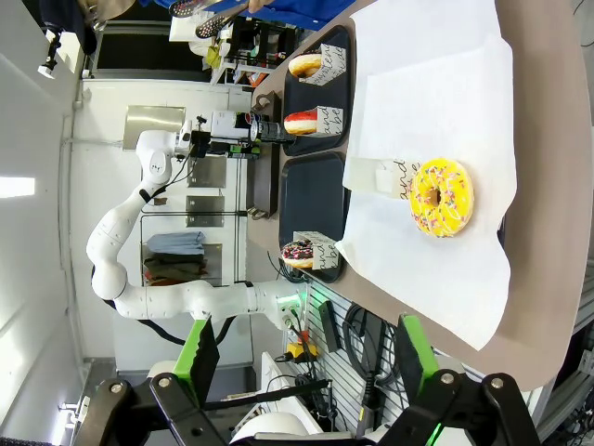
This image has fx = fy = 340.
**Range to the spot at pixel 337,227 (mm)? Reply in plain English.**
Relative to the camera, the spot at pixel 337,227 sits at a depth of 658 millimeters.

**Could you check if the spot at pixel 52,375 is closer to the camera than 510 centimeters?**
yes

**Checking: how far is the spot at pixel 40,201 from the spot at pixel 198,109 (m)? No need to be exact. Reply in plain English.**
In the real scene, the spot at pixel 40,201 and the spot at pixel 198,109 are separated by 2.43 meters, point to point.

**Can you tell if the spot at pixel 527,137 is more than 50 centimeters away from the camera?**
no

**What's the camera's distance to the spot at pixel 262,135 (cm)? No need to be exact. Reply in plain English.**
The distance from the camera to the spot at pixel 262,135 is 78 centimeters.

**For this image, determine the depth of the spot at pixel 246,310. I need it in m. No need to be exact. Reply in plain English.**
The range from the camera to the spot at pixel 246,310 is 1.15 meters.

